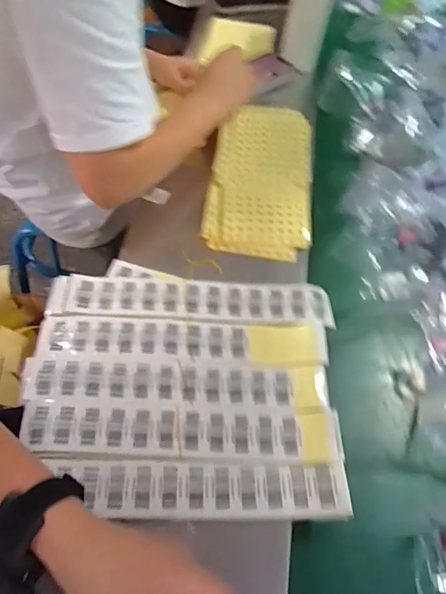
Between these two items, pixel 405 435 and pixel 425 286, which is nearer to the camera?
pixel 405 435

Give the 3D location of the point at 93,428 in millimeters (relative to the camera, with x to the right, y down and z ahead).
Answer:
(-129, 131, 450)

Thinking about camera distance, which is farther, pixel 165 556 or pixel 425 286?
pixel 425 286

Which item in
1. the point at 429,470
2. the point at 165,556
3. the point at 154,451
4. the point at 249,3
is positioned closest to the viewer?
the point at 165,556

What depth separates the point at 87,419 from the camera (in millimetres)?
454

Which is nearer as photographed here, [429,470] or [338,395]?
[429,470]

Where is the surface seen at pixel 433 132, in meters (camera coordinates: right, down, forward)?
(0.333, -0.261, 0.716)

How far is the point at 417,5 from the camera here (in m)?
0.924

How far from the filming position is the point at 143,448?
1.458ft

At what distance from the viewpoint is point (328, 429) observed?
469 millimetres

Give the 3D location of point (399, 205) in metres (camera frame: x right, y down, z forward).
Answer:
(0.254, -0.132, 0.651)

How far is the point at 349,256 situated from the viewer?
65.4cm

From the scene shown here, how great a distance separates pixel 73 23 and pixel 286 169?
33.1cm

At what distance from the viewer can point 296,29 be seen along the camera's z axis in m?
0.881

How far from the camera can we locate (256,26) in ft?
2.825

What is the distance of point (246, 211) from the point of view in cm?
61.6

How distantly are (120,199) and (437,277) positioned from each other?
412 millimetres

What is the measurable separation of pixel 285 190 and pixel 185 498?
1.369 ft

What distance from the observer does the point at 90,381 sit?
477mm

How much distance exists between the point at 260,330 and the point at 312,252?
203mm

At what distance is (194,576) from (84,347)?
262 mm

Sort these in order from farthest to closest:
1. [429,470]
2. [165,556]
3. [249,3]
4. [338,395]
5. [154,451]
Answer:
[249,3], [338,395], [429,470], [154,451], [165,556]

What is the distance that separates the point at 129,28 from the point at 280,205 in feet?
0.913
